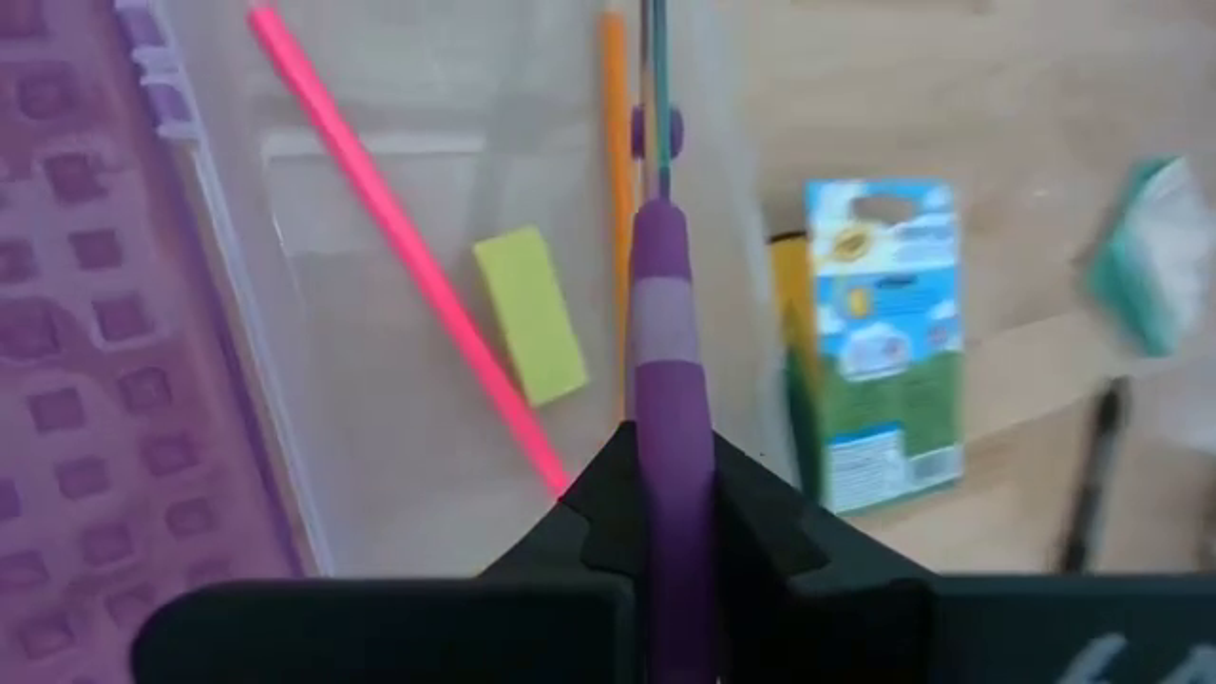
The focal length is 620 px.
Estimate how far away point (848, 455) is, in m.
0.207
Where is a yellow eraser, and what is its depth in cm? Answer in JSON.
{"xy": [513, 255], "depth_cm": 17.5}
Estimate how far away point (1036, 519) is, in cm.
30.7
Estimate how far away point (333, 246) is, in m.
0.161
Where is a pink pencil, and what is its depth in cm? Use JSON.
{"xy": [272, 31], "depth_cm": 14.9}
